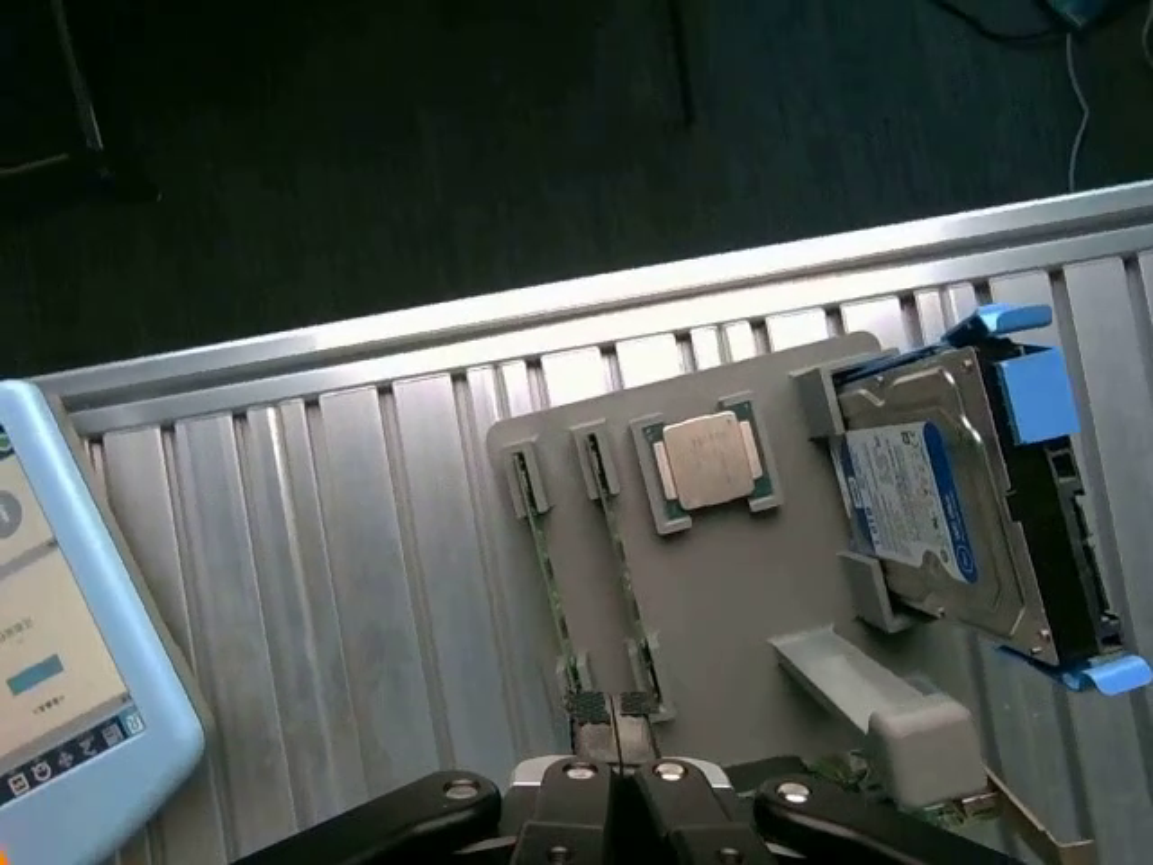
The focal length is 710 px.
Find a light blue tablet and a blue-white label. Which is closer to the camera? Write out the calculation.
Light blue tablet: pixel (101, 710), depth ≈ 33.2 cm
Blue-white label: pixel (894, 469), depth ≈ 28.7 cm
Depths: 28.7 < 33.2
Closer: blue-white label
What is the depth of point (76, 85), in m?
1.181
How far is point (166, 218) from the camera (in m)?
1.253
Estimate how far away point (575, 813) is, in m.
0.093
